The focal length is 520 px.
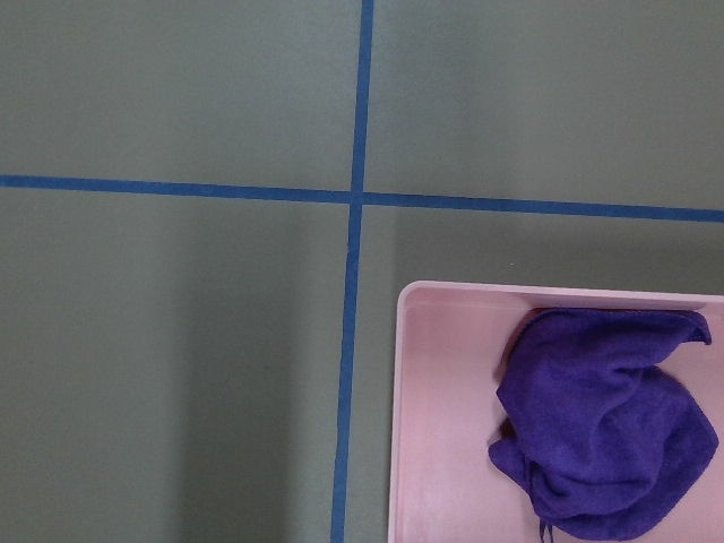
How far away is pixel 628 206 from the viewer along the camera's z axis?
420 mm

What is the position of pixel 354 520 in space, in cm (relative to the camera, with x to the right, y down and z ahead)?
(-0.7, 19.4, 40.3)

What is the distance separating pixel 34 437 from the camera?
41.1 cm

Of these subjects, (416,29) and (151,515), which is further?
(416,29)

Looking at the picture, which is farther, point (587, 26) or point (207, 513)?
point (587, 26)

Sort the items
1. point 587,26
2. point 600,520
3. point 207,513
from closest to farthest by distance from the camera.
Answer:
point 600,520
point 207,513
point 587,26

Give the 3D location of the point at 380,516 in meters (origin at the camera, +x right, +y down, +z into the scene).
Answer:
(0.013, 0.190, 0.403)

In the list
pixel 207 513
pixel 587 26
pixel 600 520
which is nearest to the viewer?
pixel 600 520

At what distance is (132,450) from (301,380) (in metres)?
0.14

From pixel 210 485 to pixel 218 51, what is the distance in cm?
35.1

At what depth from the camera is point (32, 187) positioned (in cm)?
42.9

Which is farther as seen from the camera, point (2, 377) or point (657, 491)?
point (2, 377)

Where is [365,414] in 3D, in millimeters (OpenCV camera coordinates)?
(2, 113, 409)

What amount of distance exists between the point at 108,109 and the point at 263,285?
0.646 feet

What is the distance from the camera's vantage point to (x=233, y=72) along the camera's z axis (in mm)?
434

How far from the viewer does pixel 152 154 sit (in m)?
0.43

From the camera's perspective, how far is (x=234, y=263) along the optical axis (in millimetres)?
421

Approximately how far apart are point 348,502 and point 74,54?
1.411 ft

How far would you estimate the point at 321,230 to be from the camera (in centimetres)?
42.2

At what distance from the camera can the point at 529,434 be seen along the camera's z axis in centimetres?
35.4

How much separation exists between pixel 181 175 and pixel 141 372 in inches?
6.34

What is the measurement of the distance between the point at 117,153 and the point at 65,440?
0.765 feet

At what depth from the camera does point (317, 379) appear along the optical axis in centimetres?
41.2
